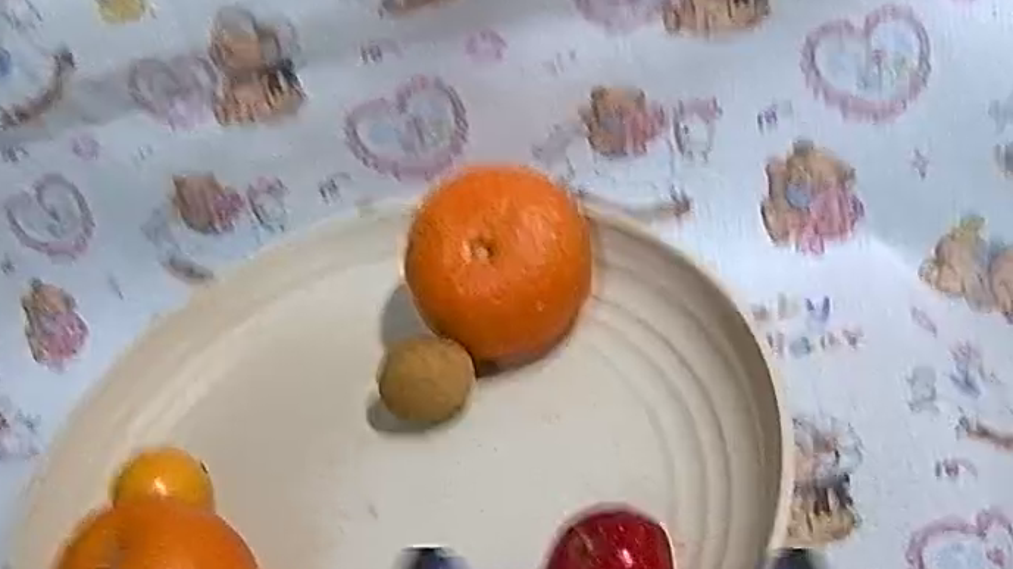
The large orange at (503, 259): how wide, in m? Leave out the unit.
0.050
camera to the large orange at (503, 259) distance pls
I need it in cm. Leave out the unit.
22.1
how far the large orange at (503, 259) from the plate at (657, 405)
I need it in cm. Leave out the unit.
5.2
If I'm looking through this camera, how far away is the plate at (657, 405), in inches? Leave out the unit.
8.7
